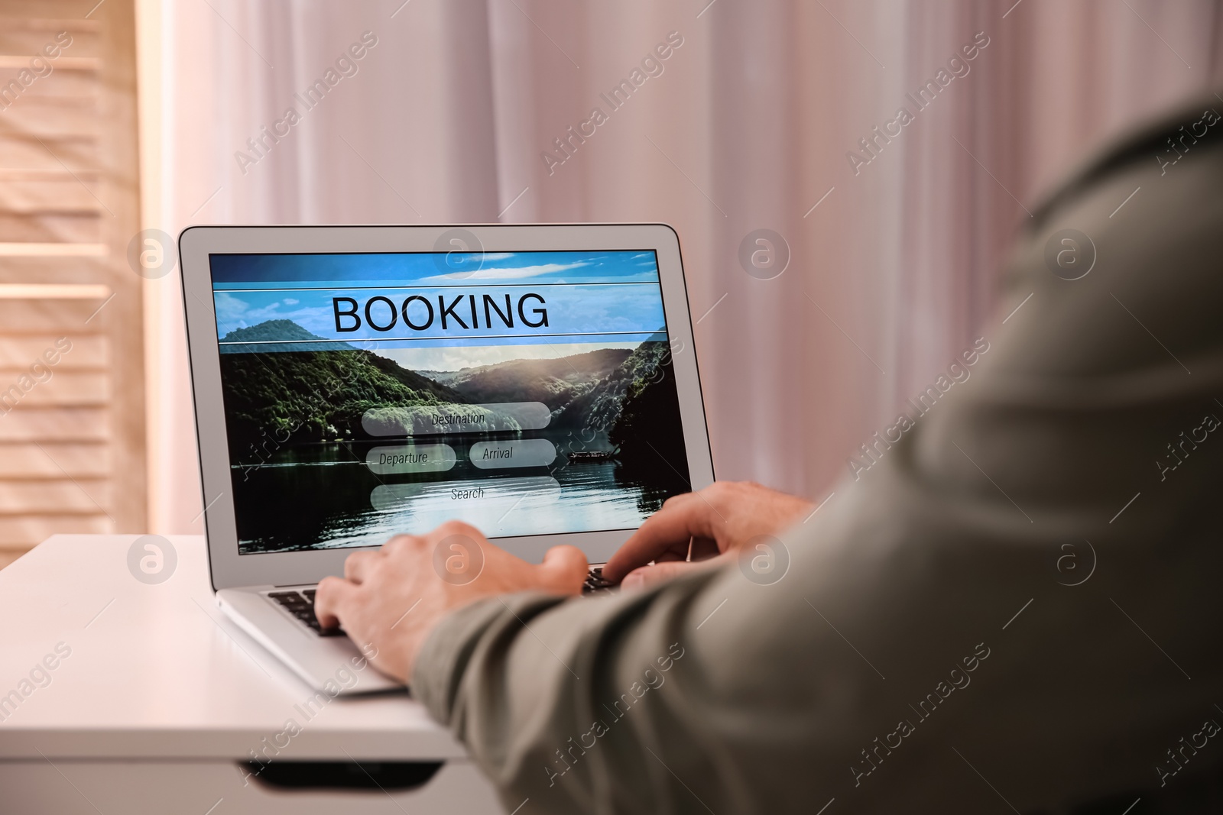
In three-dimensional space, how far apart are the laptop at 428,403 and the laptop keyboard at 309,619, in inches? 8.1 in
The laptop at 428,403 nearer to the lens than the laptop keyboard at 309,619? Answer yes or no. no
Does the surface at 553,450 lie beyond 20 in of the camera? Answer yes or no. yes
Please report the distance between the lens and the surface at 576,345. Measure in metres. 0.847 m
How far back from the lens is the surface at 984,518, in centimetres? 40.7 cm
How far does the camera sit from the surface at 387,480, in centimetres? 79.7 cm
